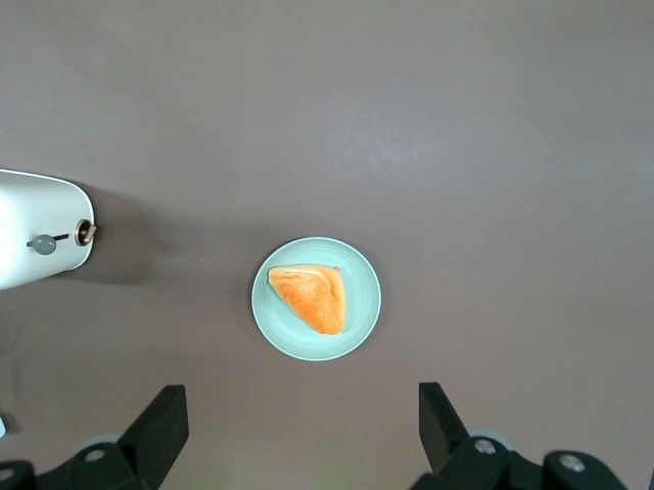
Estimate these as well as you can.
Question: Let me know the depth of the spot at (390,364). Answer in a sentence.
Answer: The spot at (390,364) lies at roughly 65.4 centimeters from the camera.

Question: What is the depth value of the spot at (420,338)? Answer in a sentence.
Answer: The distance from the camera to the spot at (420,338) is 64.9 centimeters.

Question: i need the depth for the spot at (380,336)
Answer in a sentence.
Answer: The camera sees the spot at (380,336) at a depth of 64.5 centimeters.

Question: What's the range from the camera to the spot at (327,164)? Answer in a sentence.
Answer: In this image, the depth of the spot at (327,164) is roughly 59.7 centimeters.

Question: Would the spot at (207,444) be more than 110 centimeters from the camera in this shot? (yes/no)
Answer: No.

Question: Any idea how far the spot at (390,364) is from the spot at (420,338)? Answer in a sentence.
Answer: The estimated distance from the spot at (420,338) to the spot at (390,364) is 6.6 centimeters.

